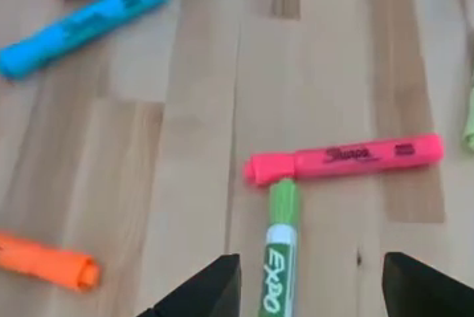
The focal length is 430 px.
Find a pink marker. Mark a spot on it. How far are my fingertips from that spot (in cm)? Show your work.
Where the fingertips would meet: pixel (316, 275), depth ≈ 11.0 cm
Pink marker: pixel (378, 155), depth ≈ 25.3 cm
Forward = object depth - fingertip depth = 25.3 - 11.0 = 14.3 cm
Right of the fingertips ≈ 5.0 cm
Down from the fingertips ≈ -4.5 cm
Total distance = √(forward² + right² + down²) = √(14.3² + 5.0² + (-4.5)²) = 15.8 cm
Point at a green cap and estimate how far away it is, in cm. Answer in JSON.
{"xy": [284, 202], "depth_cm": 23.8}
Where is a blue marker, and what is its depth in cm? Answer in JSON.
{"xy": [129, 3], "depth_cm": 28.3}
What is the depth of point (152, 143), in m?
0.26
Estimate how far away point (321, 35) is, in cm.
30.8
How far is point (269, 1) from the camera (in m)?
0.32
